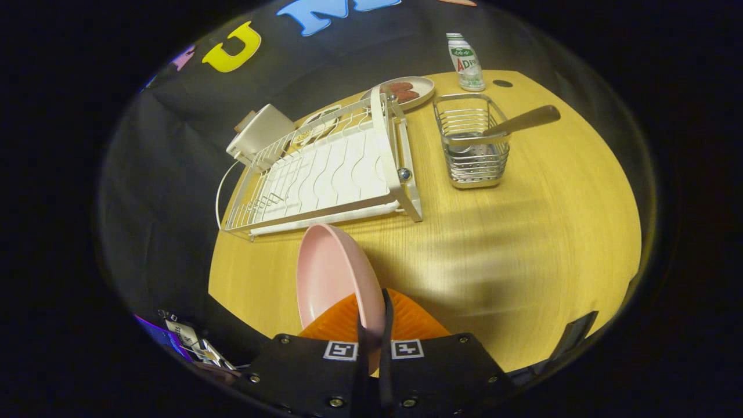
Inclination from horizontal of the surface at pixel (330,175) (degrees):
3
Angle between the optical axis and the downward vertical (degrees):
39
